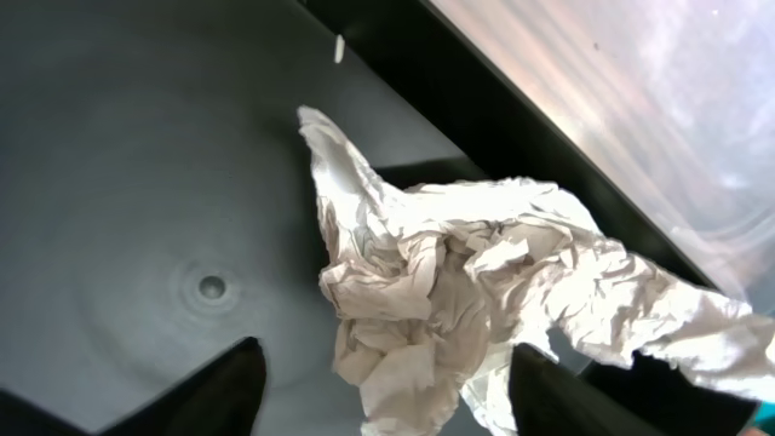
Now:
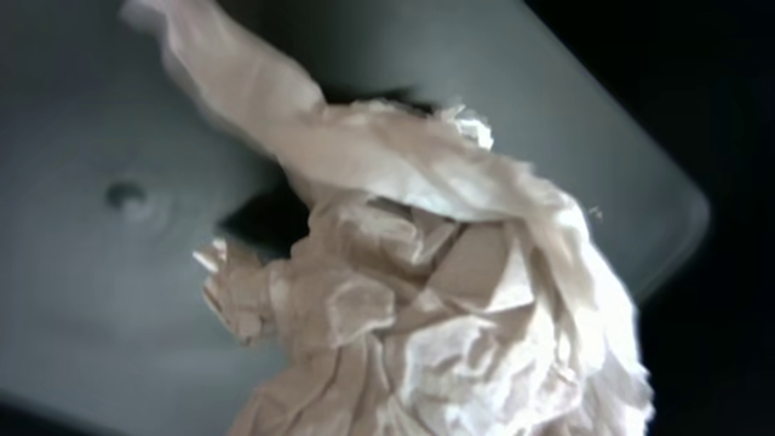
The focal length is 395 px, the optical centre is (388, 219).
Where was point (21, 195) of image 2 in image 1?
[146, 277]
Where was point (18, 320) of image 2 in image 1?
[123, 366]
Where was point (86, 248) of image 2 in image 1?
[181, 315]
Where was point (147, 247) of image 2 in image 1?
[222, 315]
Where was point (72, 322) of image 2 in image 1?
[159, 369]
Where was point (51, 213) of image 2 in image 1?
[163, 290]
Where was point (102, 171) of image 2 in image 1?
[202, 262]
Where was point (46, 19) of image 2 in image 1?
[187, 171]
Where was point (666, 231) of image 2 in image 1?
hidden
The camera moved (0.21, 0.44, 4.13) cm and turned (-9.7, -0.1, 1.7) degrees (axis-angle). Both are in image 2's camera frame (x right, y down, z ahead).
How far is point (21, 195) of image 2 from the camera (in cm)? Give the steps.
Match in image 1: (146, 277)
Lens distortion: small
Corrected for the turn = (146, 277) rotated by (9.7, 0.1, -1.7) degrees = (151, 217)
Shift in x = 151 - 21 = 130 px
Pixels from centre = 151 - 388 = -237 px
Depth = (focal length · move right - pixels from centre · move ahead) / shift = (395 · 0.21 - (-237) · 4.13) / 130 = (82.95 - (-978.81)) / 130 = 1061.76 / 130 = 8.2 cm
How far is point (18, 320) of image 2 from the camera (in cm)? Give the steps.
Match in image 1: (123, 366)
Lens distortion: small
Corrected for the turn = (123, 366) rotated by (9.7, 0.1, -1.7) degrees = (140, 301)
Shift in x = 140 - 18 = 122 px
Pixels from centre = 140 - 388 = -248 px
Depth = (focal length · move right - pixels from centre · move ahead) / shift = (395 · 0.21 - (-248) · 4.13) / 122 = (82.95 - (-1024.24)) / 122 = 1107.19 / 122 = 9.1 cm
